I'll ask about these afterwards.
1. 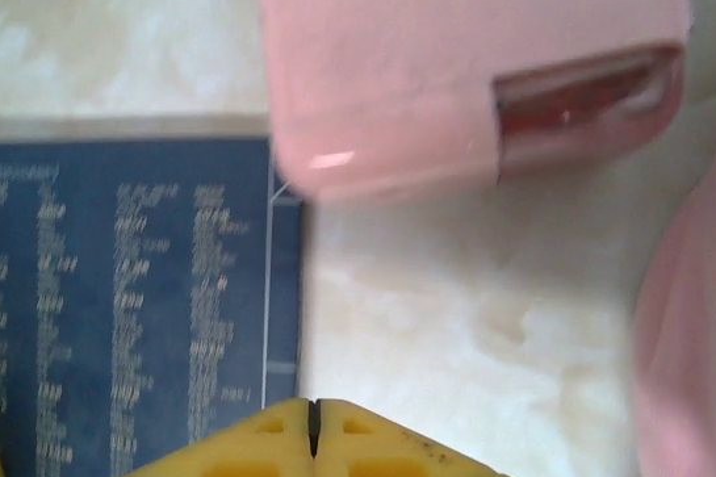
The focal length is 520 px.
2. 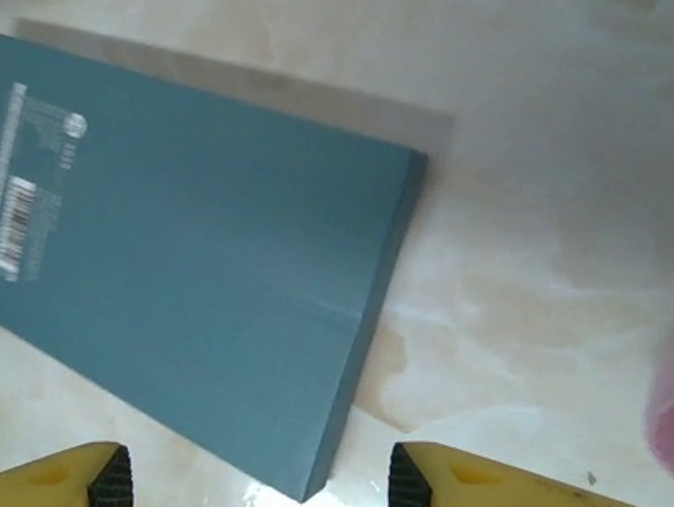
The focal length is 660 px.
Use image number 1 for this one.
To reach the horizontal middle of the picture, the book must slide right.
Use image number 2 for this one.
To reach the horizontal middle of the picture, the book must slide right.
